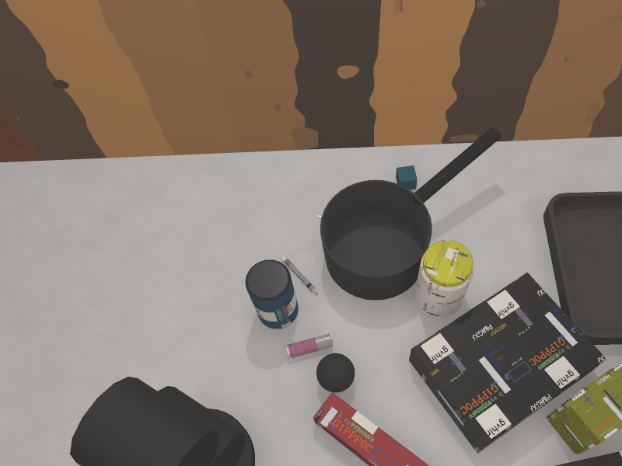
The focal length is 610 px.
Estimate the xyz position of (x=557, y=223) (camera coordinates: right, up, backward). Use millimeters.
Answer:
(408, 16, -1010)

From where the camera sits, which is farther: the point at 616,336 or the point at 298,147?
the point at 298,147

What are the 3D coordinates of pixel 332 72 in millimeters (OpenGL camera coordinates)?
(42, 312, -1185)

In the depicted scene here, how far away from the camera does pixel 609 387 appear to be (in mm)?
782

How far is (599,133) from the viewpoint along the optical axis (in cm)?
134.9

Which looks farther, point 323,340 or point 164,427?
point 323,340

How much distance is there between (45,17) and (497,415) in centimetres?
98.2

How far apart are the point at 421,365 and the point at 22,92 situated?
95.5 centimetres

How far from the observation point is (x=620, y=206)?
40.03 inches

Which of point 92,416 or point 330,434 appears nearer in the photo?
point 92,416

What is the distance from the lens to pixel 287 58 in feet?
3.781

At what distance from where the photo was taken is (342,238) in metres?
1.026

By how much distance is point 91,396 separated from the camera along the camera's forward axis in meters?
0.932

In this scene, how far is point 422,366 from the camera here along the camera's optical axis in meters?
0.869

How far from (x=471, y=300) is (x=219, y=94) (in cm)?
65.1

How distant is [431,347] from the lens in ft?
2.853

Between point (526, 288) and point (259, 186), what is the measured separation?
48.5 cm
